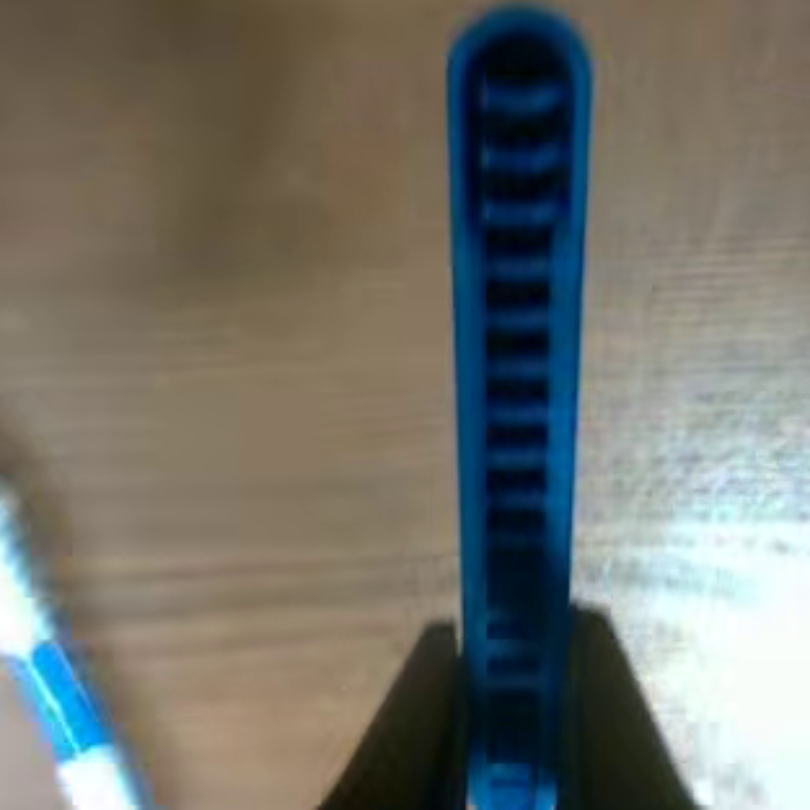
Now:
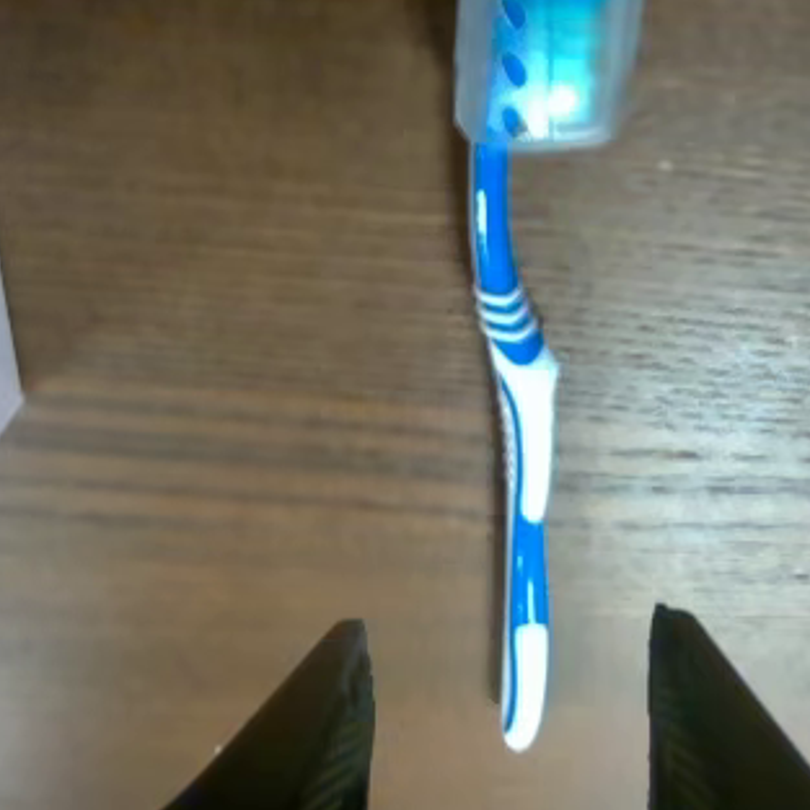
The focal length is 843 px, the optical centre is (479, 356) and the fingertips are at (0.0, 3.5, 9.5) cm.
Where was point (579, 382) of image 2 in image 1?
[41, 516]
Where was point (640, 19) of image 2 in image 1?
out of view
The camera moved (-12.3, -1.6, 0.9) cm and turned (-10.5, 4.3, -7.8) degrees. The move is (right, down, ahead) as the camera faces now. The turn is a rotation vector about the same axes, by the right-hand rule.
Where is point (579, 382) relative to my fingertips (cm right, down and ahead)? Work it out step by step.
In image 1: (41, 516)
Lens distortion: small
Corrected for the turn = (41, 516) rotated by (10.5, -4.3, 7.8) degrees = (-45, 297)
Parallax in x = -45 - 579 = -624 px
Pixels from centre = -45 - 479 = -524 px
Depth = (focal length · move right - pixels from centre · move ahead) / parallax = (843 · (-12.3) - (-524) · 0.9) / (-624) = (-10368.9 - (-471.6)) / (-624) = -9897.3 / (-624) = 15.9 cm
Right of the camera = (x - centre x) · depth / focal length = (579 - 479) · 15.9 / 843 = 1.9 cm
Down from the camera = (y - centre y) · depth / focal length = (382 - 356) · 15.9 / 843 = 0.5 cm
Offset = (right, down, depth) - fingertips = (1.9, 0.5, 15.9) - (0.0, 3.5, 9.5) = (1.9, -3.0, 6.4) cm
Between the fingers? no
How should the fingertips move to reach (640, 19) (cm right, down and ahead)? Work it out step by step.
In image 1: out of view, so can't triangulate
Estimated depth ≈ 12.4 cm
Right of the camera = (x - centre x) · depth / focal length = (640 - 479) · 12.4 / 843 = 2.4 cm
Down from the camera = (y - centre y) · depth / focal length = (19 - 356) · 12.4 / 843 = -5.0 cm
Offset = (right, down, depth) - fingertips = (2.4, -5.0, 12.4) - (0.0, 3.5, 9.5) = (2.4, -8.5, 2.9) cm
Between the fingers? no
